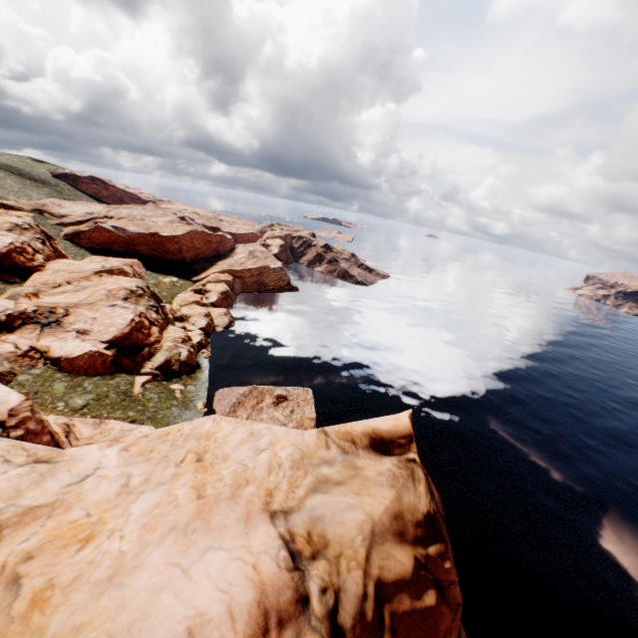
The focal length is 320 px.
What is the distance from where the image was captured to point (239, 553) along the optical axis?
7.91m

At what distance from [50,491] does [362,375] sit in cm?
4905

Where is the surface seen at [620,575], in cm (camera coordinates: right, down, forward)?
(2851, 2427, 3016)

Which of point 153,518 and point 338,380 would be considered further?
point 338,380

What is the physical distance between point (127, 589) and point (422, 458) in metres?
38.7

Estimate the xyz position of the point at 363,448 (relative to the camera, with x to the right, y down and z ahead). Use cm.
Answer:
(169, 492, 1216)

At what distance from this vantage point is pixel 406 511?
10734 mm

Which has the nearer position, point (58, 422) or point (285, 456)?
point (285, 456)

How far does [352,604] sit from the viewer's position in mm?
8000

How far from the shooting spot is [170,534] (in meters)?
7.98

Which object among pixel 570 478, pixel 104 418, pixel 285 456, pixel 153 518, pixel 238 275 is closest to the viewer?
pixel 153 518

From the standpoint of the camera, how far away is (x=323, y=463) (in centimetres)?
1111

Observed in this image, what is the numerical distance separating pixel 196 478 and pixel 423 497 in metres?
7.83

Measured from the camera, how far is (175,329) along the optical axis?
47781mm

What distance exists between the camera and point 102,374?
3728 centimetres

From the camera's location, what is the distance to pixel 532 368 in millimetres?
70750

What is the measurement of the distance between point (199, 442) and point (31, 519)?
4.60 meters

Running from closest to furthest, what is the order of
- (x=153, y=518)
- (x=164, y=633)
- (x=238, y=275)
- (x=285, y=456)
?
(x=164, y=633)
(x=153, y=518)
(x=285, y=456)
(x=238, y=275)

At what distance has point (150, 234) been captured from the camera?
74438mm

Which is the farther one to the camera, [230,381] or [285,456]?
[230,381]

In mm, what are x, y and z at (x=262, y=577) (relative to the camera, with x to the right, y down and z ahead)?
(-1328, 6101, 7523)

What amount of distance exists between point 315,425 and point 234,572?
110 feet

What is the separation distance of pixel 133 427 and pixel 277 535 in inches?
977
